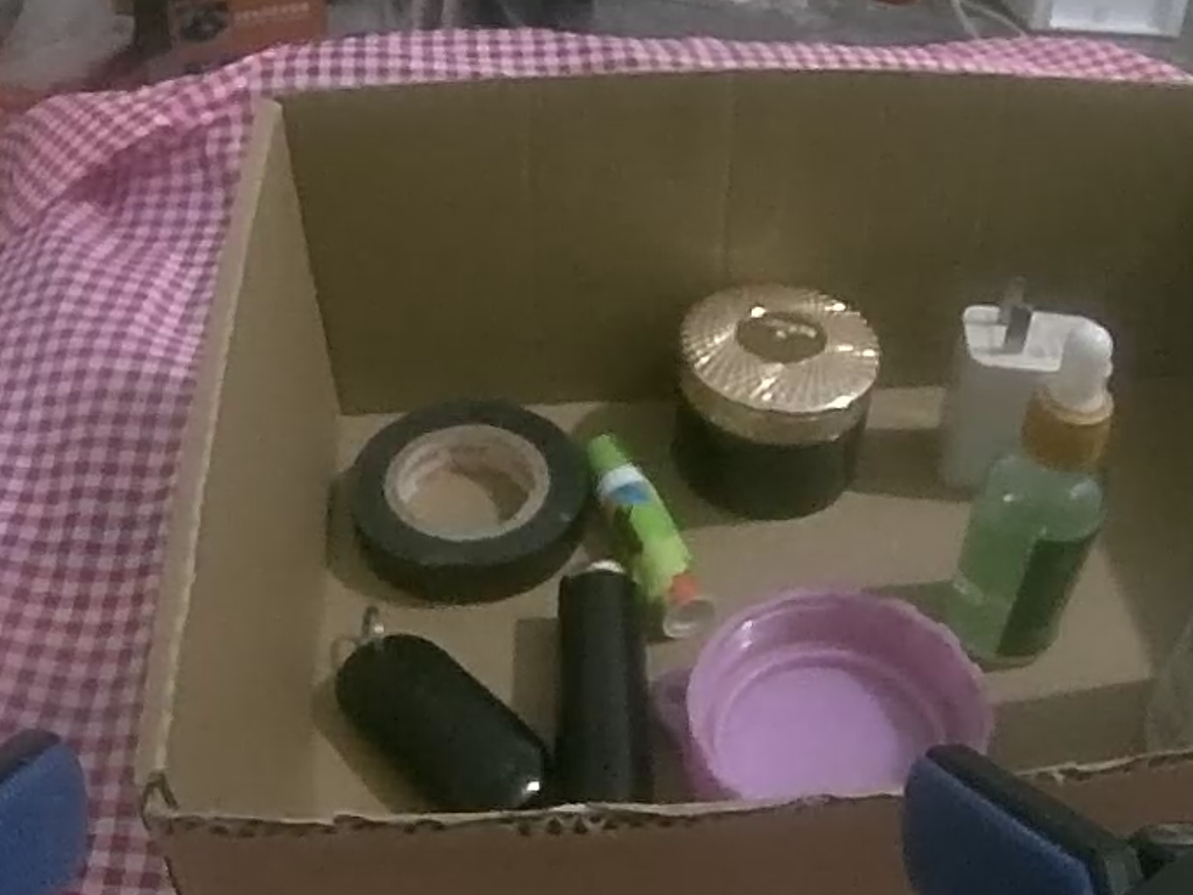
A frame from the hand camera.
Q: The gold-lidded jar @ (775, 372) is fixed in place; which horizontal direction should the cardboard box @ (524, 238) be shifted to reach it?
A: Right.
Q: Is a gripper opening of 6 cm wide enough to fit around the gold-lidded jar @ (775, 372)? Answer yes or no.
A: Yes.
